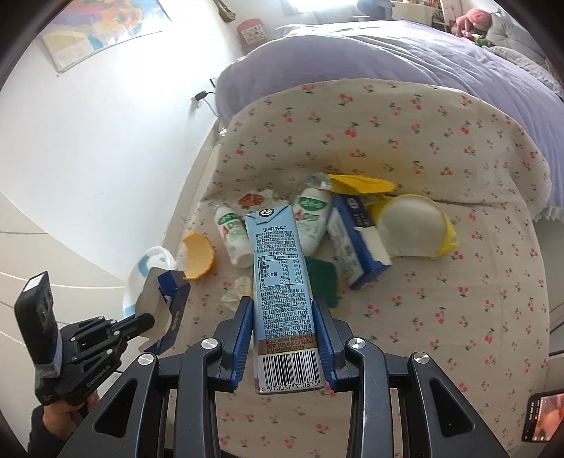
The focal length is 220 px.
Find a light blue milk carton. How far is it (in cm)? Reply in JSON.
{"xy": [286, 355], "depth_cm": 9.0}
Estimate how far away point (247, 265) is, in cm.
28.8
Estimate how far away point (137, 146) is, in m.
0.67
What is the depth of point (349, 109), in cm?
19.6
